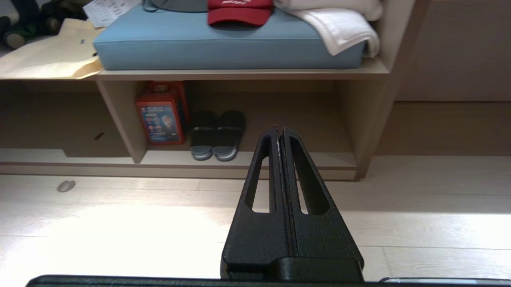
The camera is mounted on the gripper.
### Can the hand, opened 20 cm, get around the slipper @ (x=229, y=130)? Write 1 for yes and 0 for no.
1

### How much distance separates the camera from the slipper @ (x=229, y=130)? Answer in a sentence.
In this image, the depth of the slipper @ (x=229, y=130) is roughly 101 cm.

